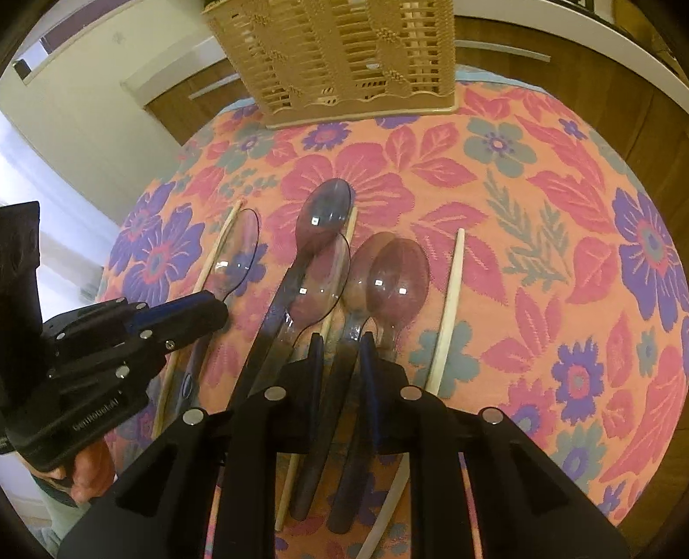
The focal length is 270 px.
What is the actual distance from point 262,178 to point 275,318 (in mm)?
122

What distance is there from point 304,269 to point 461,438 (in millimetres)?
117

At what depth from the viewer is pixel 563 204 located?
0.128m

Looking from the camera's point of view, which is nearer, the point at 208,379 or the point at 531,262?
the point at 531,262

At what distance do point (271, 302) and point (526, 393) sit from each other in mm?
148

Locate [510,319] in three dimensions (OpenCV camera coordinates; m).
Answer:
(0.084, 0.021, 0.116)

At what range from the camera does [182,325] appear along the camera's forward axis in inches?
4.62

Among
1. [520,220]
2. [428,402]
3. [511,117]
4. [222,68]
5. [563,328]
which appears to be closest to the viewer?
[428,402]

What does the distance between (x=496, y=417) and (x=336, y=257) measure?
0.112 m

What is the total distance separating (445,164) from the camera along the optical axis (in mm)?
161

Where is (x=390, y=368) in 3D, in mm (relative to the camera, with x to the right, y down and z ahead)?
(17, 33, 96)

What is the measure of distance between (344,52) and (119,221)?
0.551 m

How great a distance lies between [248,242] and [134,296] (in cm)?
13.9

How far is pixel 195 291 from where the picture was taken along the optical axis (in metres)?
0.170

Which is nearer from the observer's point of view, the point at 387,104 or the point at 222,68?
the point at 387,104

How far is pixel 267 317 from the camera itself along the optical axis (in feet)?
0.484

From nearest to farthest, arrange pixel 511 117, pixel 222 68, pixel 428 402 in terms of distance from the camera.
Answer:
1. pixel 428 402
2. pixel 511 117
3. pixel 222 68

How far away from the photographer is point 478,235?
13.7cm

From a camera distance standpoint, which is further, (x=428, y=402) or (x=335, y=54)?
(x=335, y=54)

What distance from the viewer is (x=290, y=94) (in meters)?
0.189

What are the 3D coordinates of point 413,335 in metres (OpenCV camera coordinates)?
(0.034, 0.028, 0.127)

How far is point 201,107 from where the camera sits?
1.347ft

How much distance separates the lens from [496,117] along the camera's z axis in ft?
0.553
